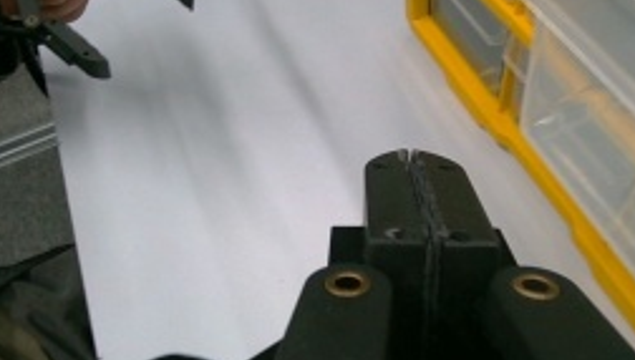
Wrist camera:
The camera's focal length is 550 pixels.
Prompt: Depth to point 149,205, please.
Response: ~44.3 centimetres

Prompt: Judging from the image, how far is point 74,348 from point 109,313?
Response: ~12.6 centimetres

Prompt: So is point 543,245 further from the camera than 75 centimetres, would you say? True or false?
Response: false

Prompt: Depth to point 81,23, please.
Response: ~57.2 centimetres

